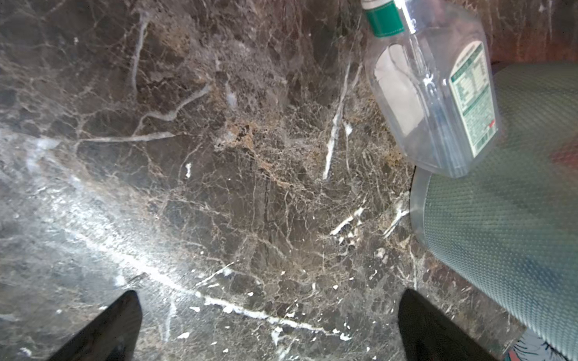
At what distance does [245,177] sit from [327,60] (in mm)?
96

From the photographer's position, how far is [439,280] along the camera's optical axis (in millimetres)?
385

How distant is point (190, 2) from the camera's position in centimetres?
12.8

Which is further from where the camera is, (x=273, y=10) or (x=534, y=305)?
(x=534, y=305)

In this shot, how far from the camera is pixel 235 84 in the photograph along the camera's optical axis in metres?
0.15

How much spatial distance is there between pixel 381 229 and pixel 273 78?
18.8cm

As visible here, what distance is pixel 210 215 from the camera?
0.590ft

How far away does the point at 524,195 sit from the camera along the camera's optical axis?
0.681 feet

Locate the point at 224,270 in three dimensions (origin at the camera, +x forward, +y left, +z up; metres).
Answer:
(0.203, 0.050, -0.063)

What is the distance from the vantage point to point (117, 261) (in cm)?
16.0

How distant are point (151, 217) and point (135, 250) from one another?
0.02 meters

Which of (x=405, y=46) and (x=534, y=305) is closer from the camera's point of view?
(x=405, y=46)

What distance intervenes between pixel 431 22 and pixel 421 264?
0.28 metres

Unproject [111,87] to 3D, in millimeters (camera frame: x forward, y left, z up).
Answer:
(125, 92, 45)

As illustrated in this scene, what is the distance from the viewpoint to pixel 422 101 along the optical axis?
170 millimetres

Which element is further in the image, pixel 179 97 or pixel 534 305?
pixel 534 305

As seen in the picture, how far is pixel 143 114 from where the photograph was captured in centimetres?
13.6

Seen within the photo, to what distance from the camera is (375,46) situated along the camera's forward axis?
17.7 centimetres

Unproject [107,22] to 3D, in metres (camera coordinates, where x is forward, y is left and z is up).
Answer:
(0.114, 0.088, 0.071)

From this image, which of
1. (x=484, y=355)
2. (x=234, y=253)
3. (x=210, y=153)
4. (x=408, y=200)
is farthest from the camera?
(x=408, y=200)

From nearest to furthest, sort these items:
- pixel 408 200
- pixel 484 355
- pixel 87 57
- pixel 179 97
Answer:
pixel 484 355 < pixel 87 57 < pixel 179 97 < pixel 408 200

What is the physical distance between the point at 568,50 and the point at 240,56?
16.62 inches

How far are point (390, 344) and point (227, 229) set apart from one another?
1.010ft
